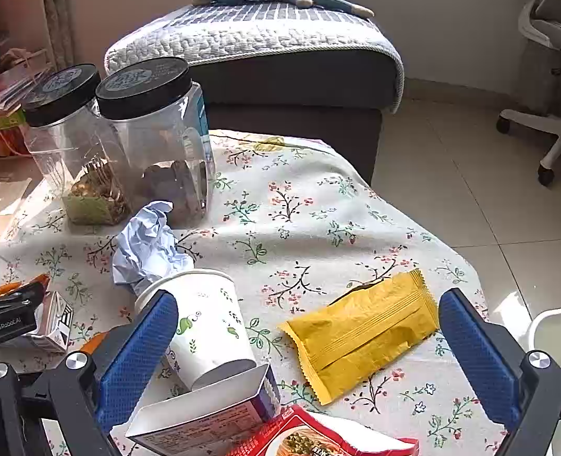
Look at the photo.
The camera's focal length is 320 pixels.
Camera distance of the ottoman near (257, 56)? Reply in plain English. 46.6 cm from the camera.
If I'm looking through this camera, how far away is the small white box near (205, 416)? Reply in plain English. Roughly 16.1 cm from the viewpoint.
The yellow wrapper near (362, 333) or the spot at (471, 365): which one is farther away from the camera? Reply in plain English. The yellow wrapper near (362, 333) is deeper.
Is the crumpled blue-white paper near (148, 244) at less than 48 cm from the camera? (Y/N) Y
